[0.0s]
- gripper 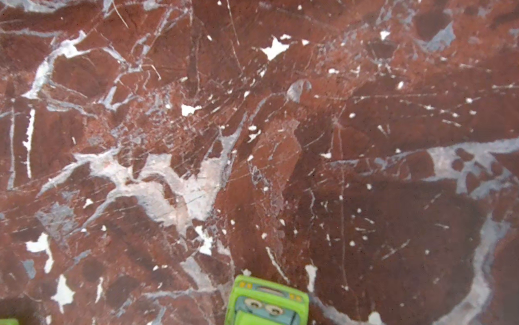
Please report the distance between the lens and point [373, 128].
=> 125 millimetres
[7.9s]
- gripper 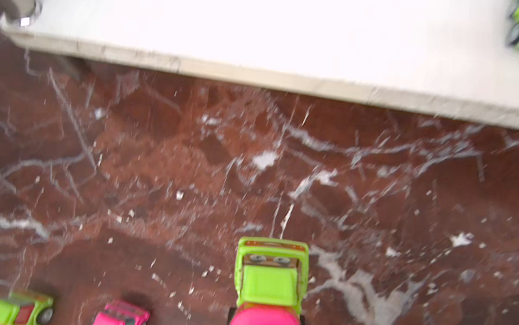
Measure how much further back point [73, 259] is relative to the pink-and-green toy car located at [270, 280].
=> 129 millimetres
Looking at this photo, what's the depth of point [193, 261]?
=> 209 millimetres
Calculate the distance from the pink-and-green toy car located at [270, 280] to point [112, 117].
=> 249 millimetres
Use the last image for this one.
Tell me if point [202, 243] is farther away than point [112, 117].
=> No
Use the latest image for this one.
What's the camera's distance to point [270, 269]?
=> 91 millimetres
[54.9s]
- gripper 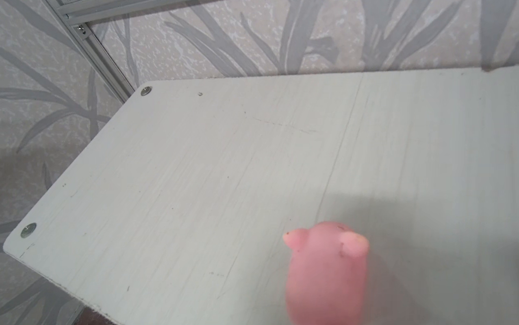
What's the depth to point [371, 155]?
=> 156 millimetres
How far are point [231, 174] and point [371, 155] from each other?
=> 86 millimetres
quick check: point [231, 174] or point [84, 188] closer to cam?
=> Point [231, 174]
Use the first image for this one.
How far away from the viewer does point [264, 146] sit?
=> 127 millimetres
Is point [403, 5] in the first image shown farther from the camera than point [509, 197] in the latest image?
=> Yes
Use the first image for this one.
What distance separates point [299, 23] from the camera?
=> 141 millimetres
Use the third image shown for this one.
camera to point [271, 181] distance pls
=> 167 millimetres
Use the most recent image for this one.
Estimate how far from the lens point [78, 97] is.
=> 618 millimetres
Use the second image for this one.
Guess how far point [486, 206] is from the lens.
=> 204 millimetres
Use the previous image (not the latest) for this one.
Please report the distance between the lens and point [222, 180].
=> 234 millimetres
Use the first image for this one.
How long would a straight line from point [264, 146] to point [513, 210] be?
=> 106 millimetres
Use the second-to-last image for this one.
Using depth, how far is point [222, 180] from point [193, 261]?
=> 65 millimetres
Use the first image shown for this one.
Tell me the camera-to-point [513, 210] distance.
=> 112 millimetres
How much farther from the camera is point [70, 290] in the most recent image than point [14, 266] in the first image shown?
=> 42 millimetres
